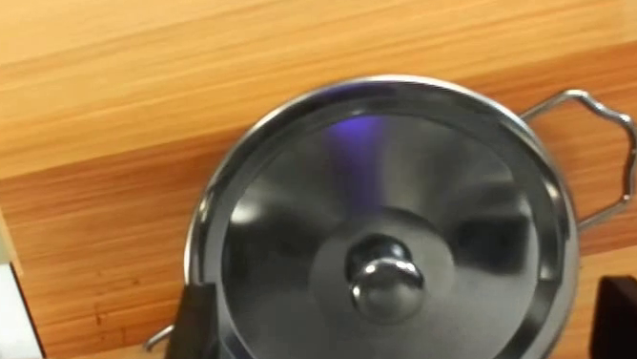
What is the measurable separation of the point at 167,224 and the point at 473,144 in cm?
9.1

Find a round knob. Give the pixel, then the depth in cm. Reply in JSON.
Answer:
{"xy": [385, 285], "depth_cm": 18.3}

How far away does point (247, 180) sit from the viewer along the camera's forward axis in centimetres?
18.2

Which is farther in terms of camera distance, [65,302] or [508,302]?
[65,302]

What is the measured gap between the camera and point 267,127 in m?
0.177

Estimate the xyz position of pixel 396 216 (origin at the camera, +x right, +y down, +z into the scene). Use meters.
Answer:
(0.020, 0.010, 0.185)

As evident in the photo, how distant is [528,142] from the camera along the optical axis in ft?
0.568

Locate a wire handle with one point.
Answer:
(632, 158)

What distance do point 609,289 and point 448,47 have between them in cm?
7.7

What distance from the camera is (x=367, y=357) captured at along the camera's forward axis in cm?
19.2

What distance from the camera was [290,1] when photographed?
0.190 metres

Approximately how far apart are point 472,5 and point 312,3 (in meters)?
0.043

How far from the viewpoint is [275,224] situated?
0.185 metres

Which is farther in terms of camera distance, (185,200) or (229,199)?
(185,200)

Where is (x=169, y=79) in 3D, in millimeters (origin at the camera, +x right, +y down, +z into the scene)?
(-41, -27, 194)

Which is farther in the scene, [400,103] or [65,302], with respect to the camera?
[65,302]

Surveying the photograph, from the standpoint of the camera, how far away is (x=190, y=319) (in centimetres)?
13.4

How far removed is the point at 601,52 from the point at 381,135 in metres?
0.067

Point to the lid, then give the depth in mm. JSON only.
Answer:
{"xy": [291, 333], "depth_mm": 190}

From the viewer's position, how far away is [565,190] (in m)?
0.177
